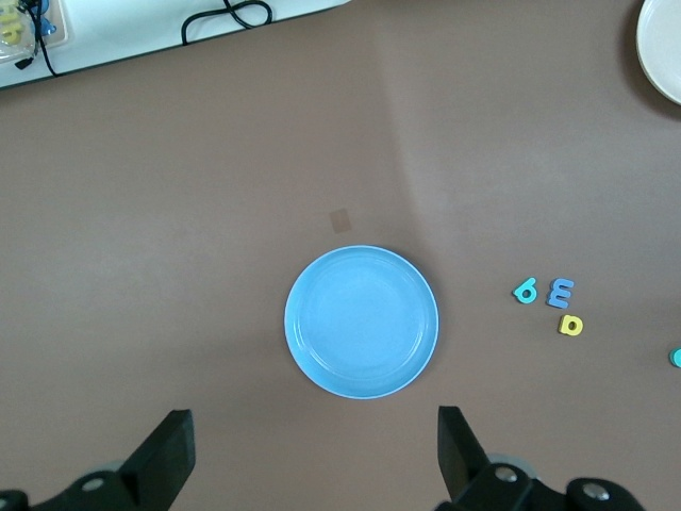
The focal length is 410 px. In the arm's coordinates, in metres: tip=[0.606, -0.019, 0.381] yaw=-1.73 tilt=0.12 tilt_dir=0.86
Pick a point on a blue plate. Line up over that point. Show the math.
Blue plate: pixel (360, 318)
Going straight down, the gripper lands at: (367, 300)
Gap right in the image ~ -0.010 m
Gap up in the image ~ -0.024 m
Image right, in the arm's axes = (cos(yaw), sin(yaw)) = (cos(-1.73), sin(-1.73)) = (-0.159, -0.987)
Image up, in the arm's axes = (-sin(yaw), cos(yaw)) = (0.987, -0.159)
Move = gap right * image right + gap up * image up = -0.010 * (-0.159, -0.987) + (-0.024) * (0.987, -0.159) = (-0.022, 0.014) m
New position = tip + move = (0.606, -0.019) + (-0.022, 0.014) = (0.584, -0.005) m
Distance to move = sqrt((-0.022)**2 + 0.014**2) = 0.026 m
Already lined up (within 0.02 m)? 0.026 >= 0.02, so no
